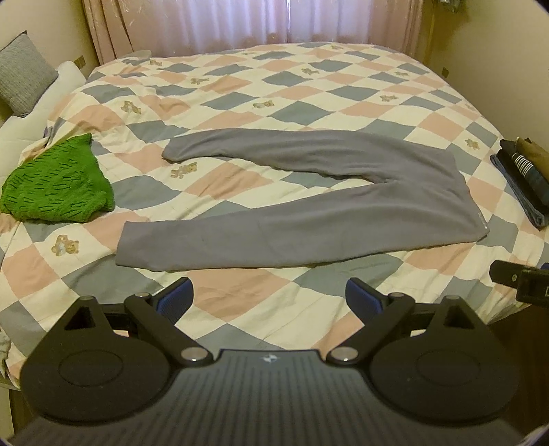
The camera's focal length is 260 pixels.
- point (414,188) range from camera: 553 millimeters
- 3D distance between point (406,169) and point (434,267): 278 millimeters
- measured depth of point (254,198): 584 millimeters
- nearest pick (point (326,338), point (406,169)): point (326,338)
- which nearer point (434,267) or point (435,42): point (434,267)
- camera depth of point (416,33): 1496 millimeters
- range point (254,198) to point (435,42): 2523 millimeters
